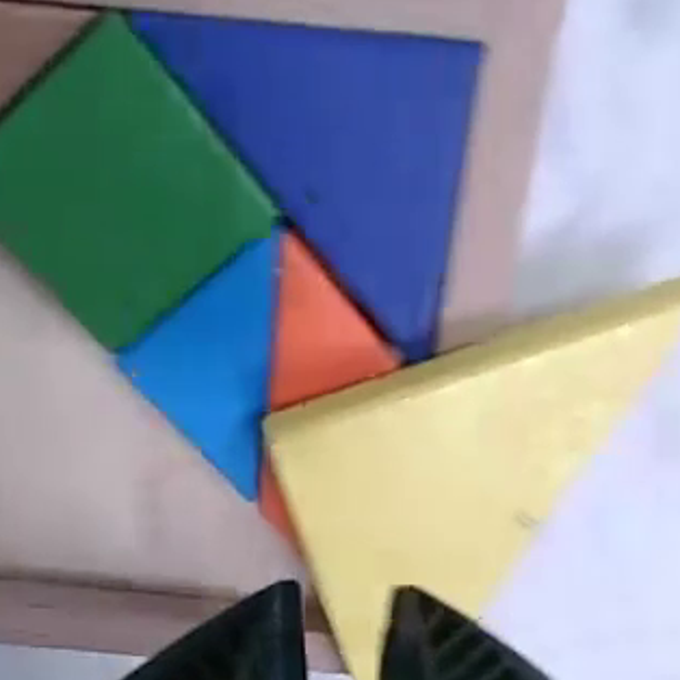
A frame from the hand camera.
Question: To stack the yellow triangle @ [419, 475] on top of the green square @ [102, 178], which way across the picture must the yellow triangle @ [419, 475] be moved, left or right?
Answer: left

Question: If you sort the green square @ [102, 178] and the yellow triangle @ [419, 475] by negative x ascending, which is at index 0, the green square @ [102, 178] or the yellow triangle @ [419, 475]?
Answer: the yellow triangle

